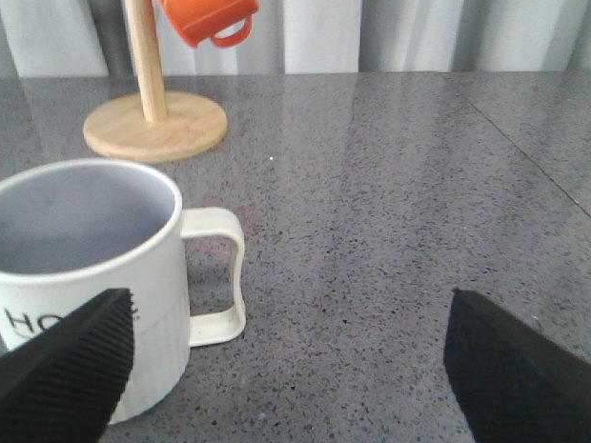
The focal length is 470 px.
### Which object lies further away from the lens, the point at [14, 103] or the point at [457, 22]?
The point at [457, 22]

### In three-dimensional space, how far apart are the point at [171, 306] and the point at [356, 312]?
11.8 cm

### What's the range from the camera to the point at [356, 312]?
27.8 cm

